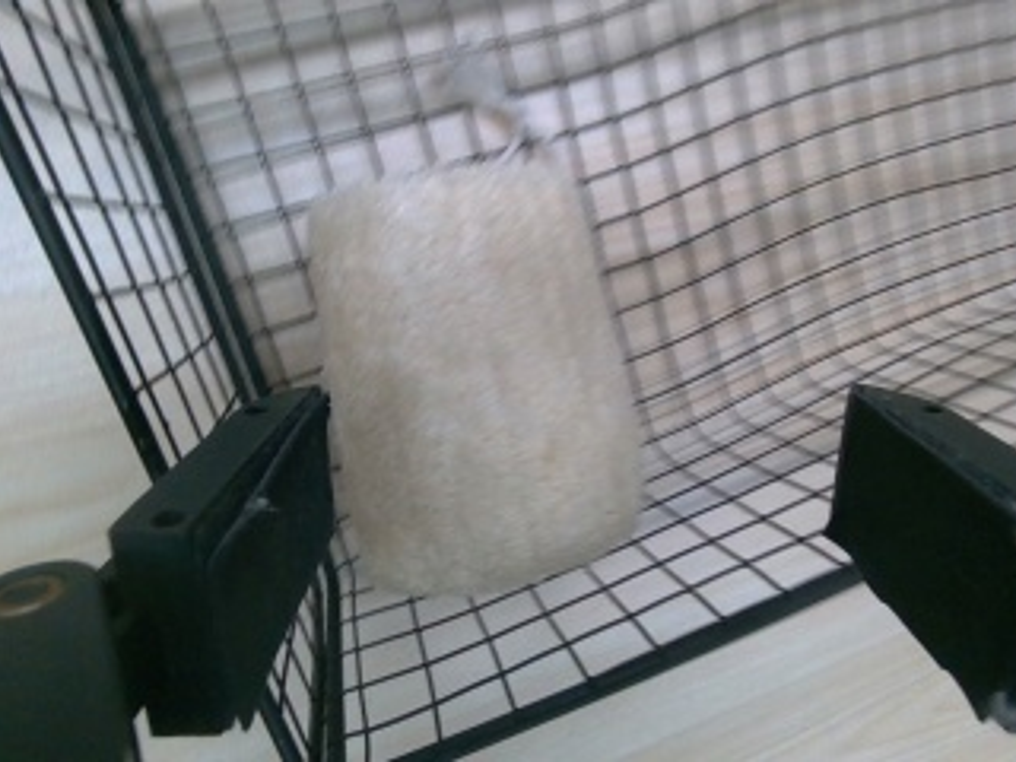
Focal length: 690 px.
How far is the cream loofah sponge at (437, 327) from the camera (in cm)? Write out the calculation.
Physical size ~ 5.5 cm
Edge pixels: (322, 344), (605, 303)
Size in the image = sqrt((605 - 322)**2 + (344 - 303)**2) = 286 px
Distance = focal length * physical size / size in the image = 690 * 5.5 / 286 = 13.3 cm
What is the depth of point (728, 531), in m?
0.217
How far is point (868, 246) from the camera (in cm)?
21.4
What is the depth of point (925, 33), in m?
0.206
